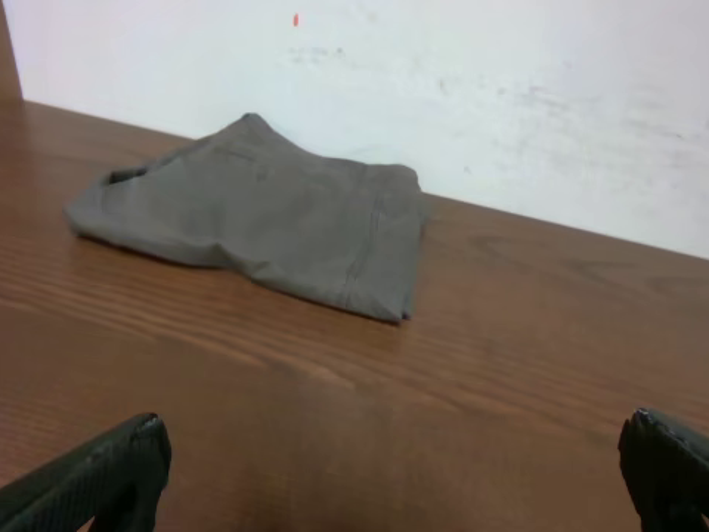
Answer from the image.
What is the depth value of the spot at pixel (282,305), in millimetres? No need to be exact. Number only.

381

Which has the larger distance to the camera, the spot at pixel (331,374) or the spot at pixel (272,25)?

spot at pixel (272,25)

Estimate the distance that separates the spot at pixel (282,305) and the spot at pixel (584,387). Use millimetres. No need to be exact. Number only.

240

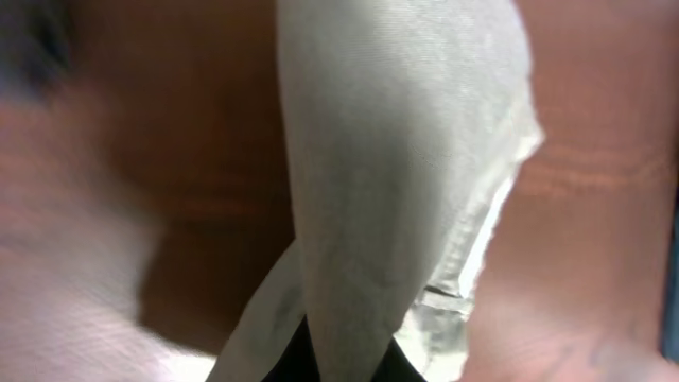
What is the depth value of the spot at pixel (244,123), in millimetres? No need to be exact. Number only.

199

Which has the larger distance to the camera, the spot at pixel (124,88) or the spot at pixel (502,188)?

spot at pixel (502,188)

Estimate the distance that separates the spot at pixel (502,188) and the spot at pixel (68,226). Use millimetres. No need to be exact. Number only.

318

